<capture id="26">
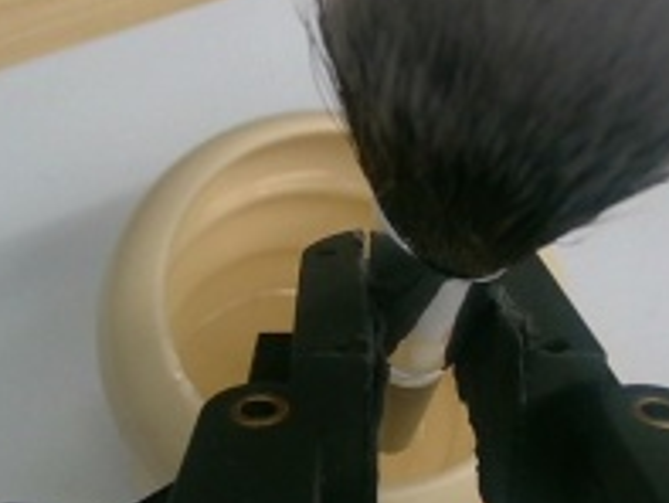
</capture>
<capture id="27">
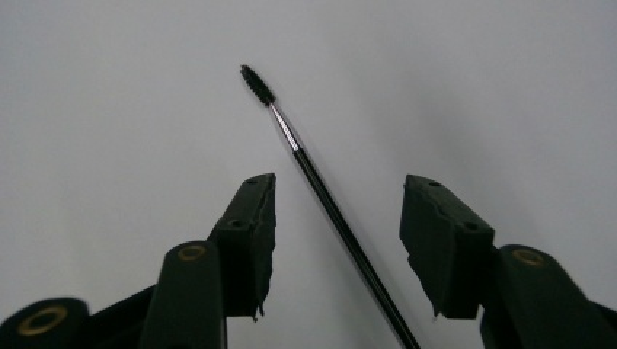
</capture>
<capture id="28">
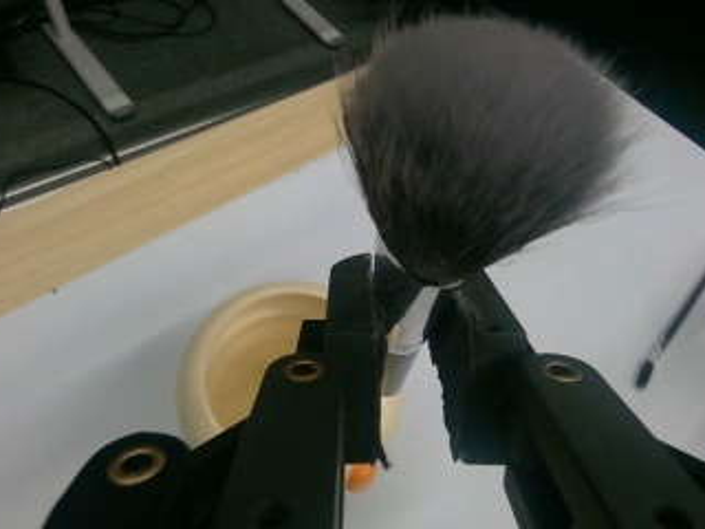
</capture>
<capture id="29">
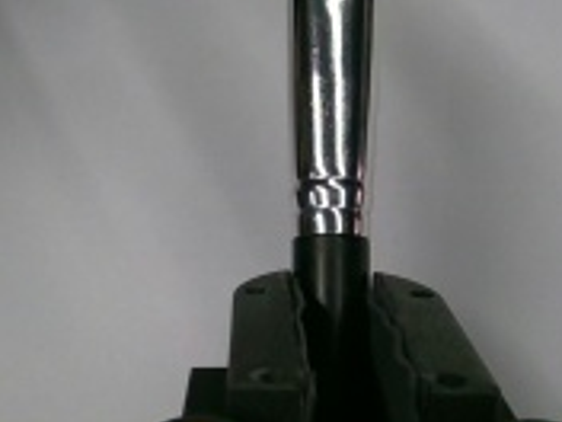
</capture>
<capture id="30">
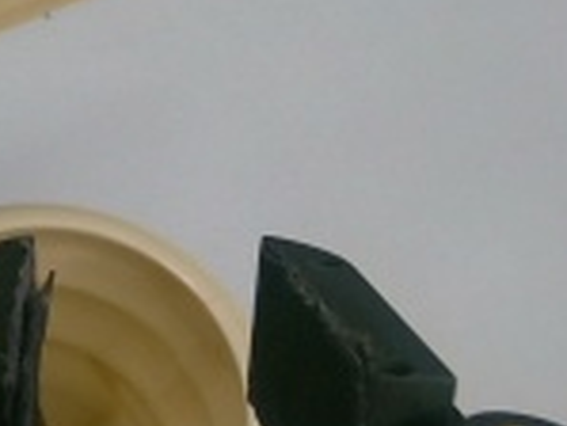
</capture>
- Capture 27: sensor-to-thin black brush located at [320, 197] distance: 6.2 inches.
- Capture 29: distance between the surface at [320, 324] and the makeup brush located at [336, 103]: 1.1 inches.
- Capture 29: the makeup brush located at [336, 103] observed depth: 3.6 inches.
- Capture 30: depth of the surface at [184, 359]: 7.6 inches.
